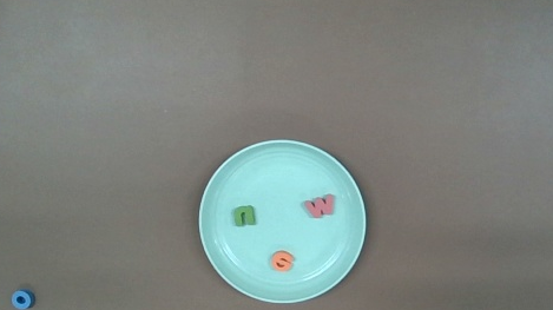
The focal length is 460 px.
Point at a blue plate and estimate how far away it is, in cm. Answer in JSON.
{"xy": [283, 211], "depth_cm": 56.1}
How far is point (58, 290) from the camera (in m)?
0.59
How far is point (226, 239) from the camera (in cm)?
56.4
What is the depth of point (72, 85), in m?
0.55
